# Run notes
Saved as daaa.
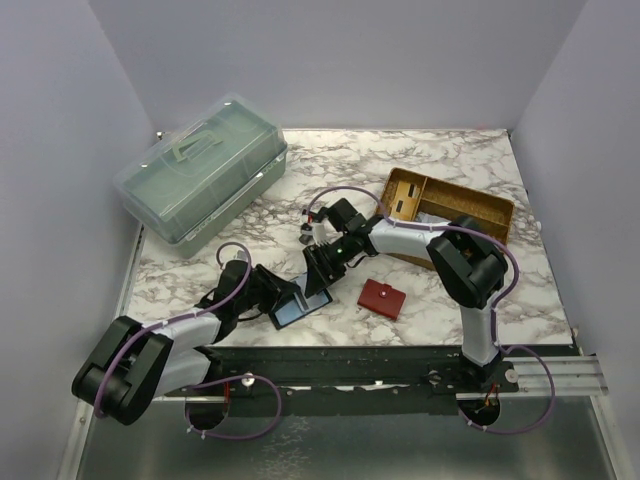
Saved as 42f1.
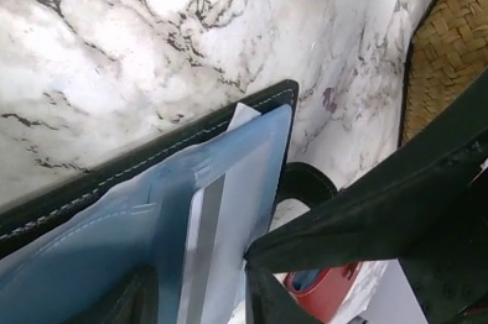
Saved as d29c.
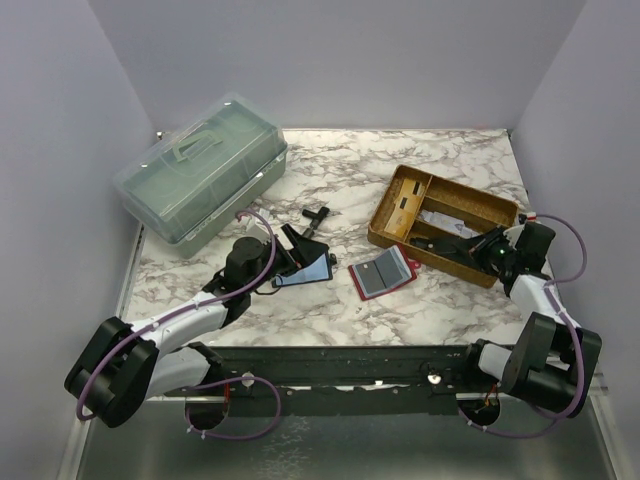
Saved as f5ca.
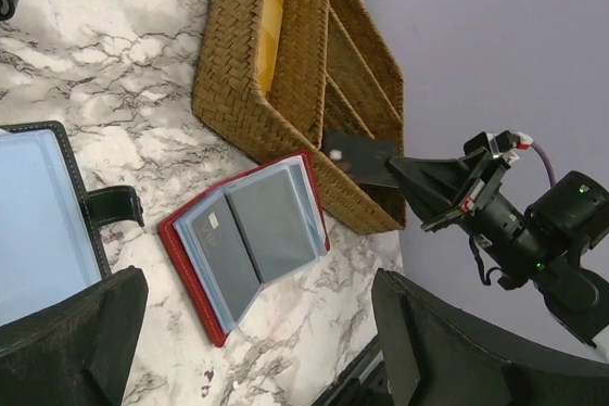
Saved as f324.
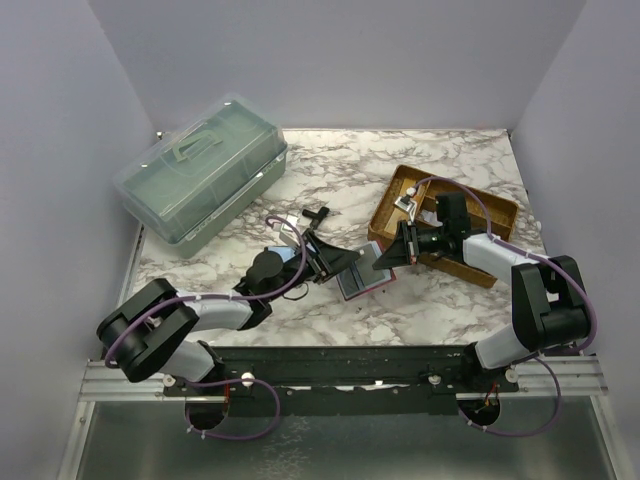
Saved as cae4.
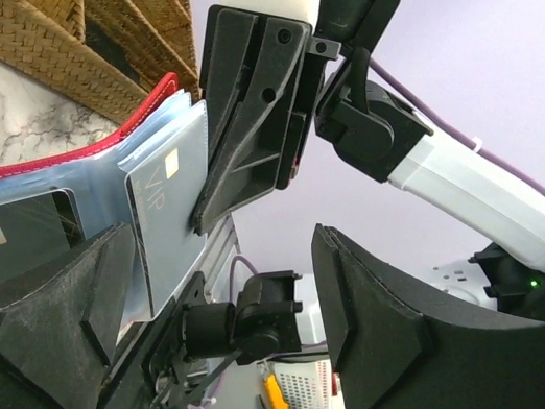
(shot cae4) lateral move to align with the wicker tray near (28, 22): 121 mm to the left.
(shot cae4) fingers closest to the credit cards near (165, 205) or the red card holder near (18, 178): The credit cards.
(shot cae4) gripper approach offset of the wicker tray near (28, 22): 150 mm.
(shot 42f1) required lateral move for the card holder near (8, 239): Left.
